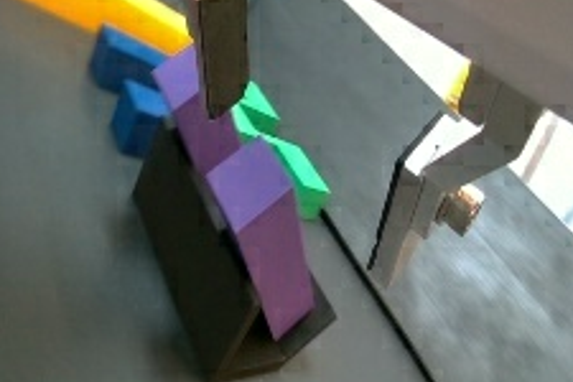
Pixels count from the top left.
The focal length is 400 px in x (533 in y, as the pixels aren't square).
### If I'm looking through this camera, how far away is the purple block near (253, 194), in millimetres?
174 millimetres

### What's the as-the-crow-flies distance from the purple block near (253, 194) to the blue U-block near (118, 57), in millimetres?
212 millimetres

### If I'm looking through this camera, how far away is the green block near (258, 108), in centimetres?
44.6 centimetres

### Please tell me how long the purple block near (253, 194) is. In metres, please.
0.100 metres

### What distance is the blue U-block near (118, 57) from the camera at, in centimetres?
32.2 centimetres

